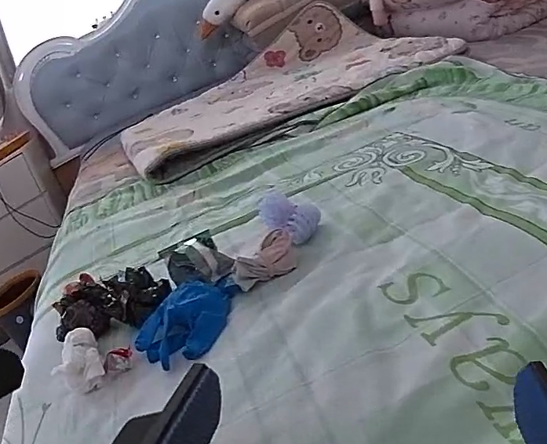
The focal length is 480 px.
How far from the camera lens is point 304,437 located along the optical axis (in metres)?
0.32

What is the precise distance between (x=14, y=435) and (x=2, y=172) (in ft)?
5.67

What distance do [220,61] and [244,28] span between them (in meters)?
0.41

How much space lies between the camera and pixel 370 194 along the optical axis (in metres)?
0.64

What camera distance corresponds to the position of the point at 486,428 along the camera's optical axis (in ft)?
0.92

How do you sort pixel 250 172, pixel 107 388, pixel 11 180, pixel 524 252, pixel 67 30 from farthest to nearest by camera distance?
pixel 67 30 > pixel 11 180 > pixel 250 172 > pixel 107 388 > pixel 524 252

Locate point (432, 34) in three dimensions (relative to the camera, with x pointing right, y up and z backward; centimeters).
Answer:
(52.8, 66.2, -152.9)

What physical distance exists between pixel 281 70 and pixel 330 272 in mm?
1407

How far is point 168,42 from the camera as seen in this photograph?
6.995ft

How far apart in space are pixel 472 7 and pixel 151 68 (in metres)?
1.43

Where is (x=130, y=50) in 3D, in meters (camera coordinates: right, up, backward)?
(-0.694, 0.792, -2.100)

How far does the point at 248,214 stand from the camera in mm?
716

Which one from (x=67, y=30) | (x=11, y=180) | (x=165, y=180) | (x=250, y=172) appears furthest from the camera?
(x=67, y=30)

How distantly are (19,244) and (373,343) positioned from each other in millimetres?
1979

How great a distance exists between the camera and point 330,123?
100.9 cm

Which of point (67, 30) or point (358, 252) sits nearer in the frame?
point (358, 252)

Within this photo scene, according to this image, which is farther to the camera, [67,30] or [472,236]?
[67,30]

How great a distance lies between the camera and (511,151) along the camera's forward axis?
0.61 m

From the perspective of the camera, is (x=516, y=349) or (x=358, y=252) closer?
(x=516, y=349)

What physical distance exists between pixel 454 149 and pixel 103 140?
1.62 meters

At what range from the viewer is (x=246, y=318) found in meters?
0.48

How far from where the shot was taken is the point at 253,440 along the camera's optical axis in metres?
0.33

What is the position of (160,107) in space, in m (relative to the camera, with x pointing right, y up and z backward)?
(-0.542, 0.529, -2.184)
